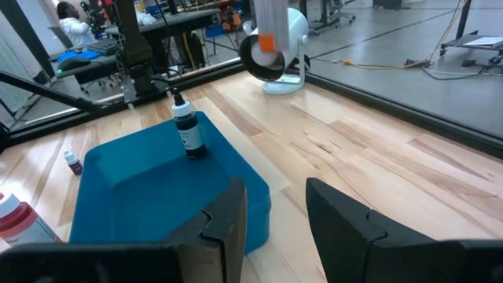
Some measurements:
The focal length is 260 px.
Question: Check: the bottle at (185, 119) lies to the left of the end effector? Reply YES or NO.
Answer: YES

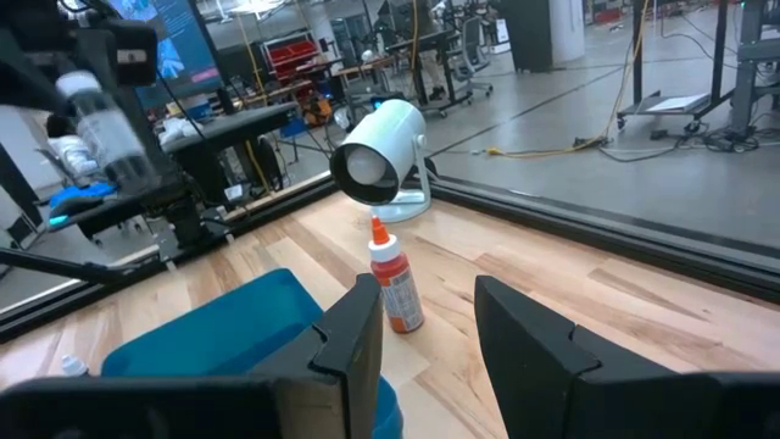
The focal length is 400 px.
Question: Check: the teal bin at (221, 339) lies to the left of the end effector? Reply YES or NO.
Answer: YES

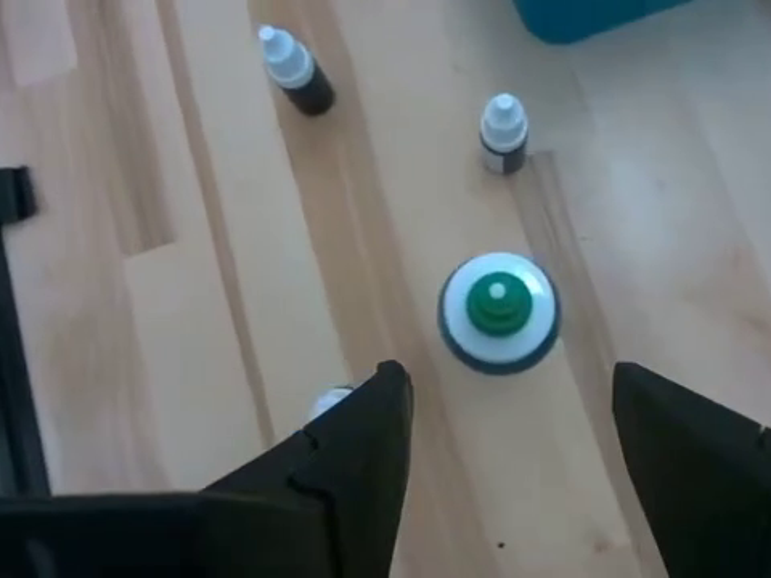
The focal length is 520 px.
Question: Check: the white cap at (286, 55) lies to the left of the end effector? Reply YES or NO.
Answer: YES

